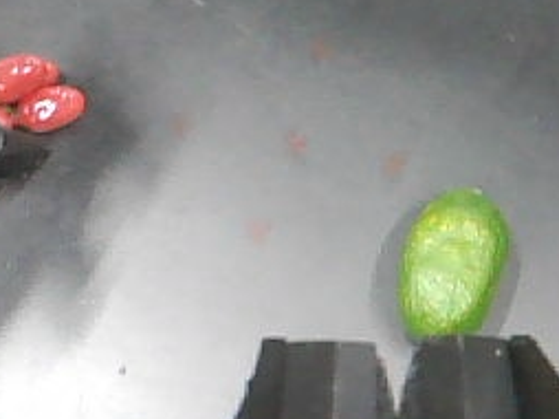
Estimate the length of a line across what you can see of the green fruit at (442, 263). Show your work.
True size ≈ 5.5 cm
Endpoints: (399, 263), (509, 263)
Size in pixels = 509 − 399 = 110 px
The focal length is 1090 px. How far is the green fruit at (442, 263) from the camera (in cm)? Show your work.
Distance = focal length × true size / size in pixels = 1090 × 5.5 / 110 = 54.5 cm
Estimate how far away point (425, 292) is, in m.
0.532
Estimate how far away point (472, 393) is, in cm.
10.2
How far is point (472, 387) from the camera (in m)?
0.103
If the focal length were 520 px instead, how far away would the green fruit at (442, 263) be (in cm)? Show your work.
Distance = focal length × true size / size in pixels = 520 × 5.5 / 110 = 26.0 cm
